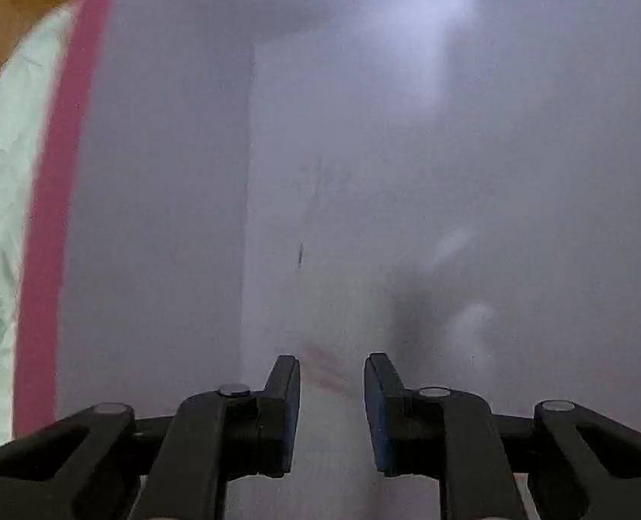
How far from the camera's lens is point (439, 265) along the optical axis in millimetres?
205

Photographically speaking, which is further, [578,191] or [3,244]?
[3,244]

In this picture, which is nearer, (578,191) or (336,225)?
(578,191)

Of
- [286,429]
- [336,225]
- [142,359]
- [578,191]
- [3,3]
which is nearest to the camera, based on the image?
[286,429]

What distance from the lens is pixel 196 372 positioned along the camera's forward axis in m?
0.23

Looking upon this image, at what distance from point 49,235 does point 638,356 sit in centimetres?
20.0

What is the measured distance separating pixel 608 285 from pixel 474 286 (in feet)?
0.16

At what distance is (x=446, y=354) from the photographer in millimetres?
198

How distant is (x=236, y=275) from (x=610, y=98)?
171 mm

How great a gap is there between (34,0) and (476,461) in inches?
27.86

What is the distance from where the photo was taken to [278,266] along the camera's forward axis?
24.5 centimetres

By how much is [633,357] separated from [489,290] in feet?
0.19

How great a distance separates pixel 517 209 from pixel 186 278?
13.2 cm

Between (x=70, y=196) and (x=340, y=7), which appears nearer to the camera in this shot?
(x=70, y=196)

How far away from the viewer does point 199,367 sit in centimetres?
22.6

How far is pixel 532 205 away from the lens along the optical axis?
18.9 centimetres

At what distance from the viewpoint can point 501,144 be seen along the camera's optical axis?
199 millimetres

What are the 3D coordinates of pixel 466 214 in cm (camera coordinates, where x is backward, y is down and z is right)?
(-20.3, -1.7, 5.4)

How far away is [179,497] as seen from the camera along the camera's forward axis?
65 mm

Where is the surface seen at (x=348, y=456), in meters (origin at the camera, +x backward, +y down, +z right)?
(-0.198, 0.072, 0.010)

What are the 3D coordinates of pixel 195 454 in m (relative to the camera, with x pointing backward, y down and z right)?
(-0.075, 0.028, -0.018)

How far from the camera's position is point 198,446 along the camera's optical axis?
7.8cm

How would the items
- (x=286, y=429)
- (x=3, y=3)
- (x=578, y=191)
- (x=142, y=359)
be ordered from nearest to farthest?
(x=286, y=429), (x=578, y=191), (x=142, y=359), (x=3, y=3)
